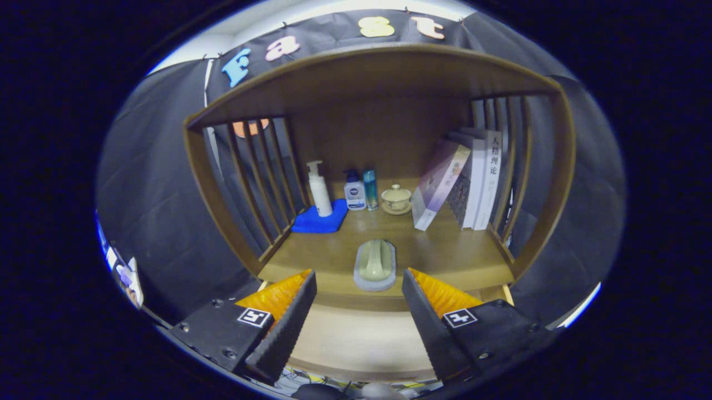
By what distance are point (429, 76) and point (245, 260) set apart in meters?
0.529

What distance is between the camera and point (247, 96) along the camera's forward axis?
18.0 cm

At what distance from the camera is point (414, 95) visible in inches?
14.08

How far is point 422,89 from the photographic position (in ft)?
0.954

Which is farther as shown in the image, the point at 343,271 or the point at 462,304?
the point at 343,271

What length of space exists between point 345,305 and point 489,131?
524mm

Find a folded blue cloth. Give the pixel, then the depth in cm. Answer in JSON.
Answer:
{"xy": [317, 220], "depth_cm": 48.1}

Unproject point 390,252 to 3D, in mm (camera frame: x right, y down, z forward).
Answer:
(52, 103, 307)

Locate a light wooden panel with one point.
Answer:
[358, 339]

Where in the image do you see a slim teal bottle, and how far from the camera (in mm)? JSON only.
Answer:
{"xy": [370, 189], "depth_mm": 507}

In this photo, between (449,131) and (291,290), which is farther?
(449,131)

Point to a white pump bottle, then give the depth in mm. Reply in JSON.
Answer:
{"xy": [320, 189], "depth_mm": 485}

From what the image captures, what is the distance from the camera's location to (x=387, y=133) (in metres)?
0.449

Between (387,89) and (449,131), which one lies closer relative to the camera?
(387,89)

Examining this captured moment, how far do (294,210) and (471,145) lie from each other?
1.637 ft

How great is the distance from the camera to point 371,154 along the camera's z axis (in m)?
0.488

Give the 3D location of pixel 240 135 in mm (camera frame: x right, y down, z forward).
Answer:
(-694, -441, 784)

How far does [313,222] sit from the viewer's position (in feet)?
1.562

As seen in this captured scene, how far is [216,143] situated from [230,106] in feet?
3.061

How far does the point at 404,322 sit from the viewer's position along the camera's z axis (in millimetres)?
283

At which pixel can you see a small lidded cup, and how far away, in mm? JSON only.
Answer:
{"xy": [396, 197], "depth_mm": 469}

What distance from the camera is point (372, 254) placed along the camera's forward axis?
0.291 m
